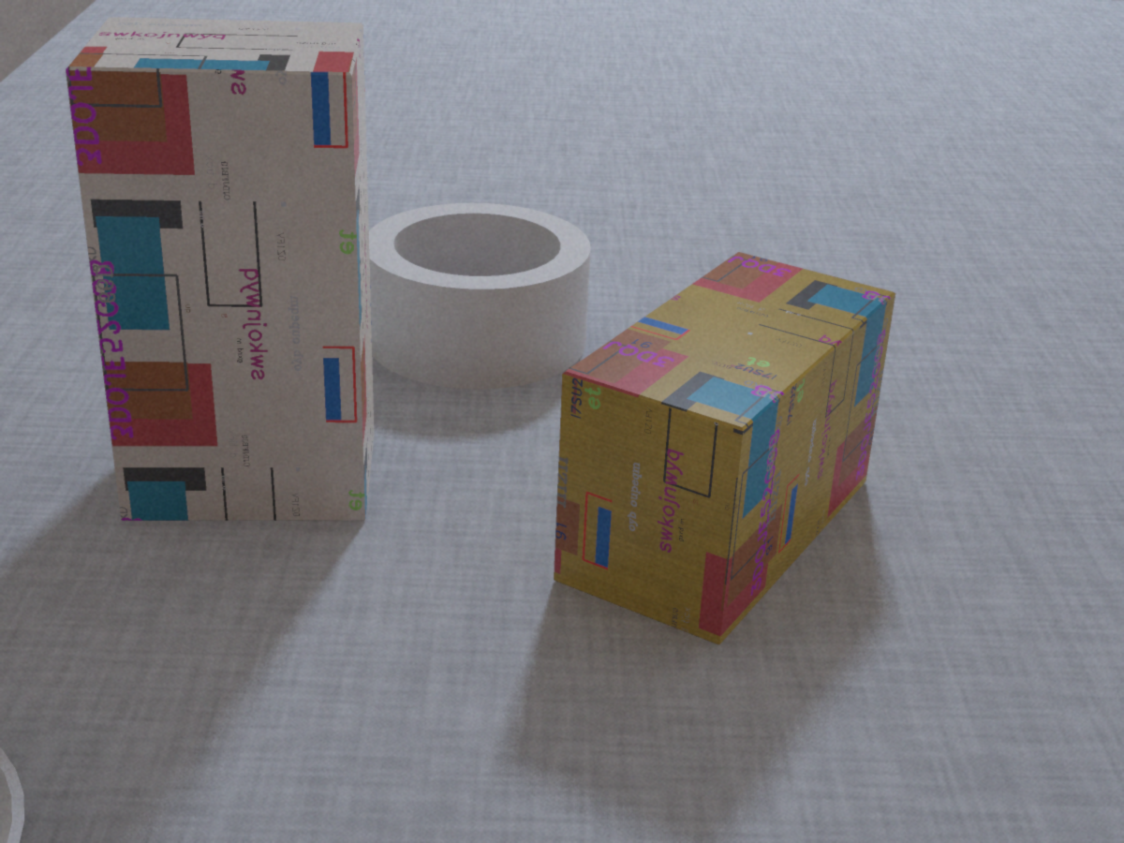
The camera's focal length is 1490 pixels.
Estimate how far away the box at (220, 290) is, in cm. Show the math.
Physical size ≈ 18.0 cm
Endpoints: (213, 20), (227, 520)
Size in the image = √((227 - 213)² + (520 - 20)²) = 500 px
Depth = focal length · physical size / size in the image = 1490 · 18.0 / 500 = 53.6 cm
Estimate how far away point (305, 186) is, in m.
0.495
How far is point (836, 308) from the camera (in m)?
0.542
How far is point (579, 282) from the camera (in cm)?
66.4
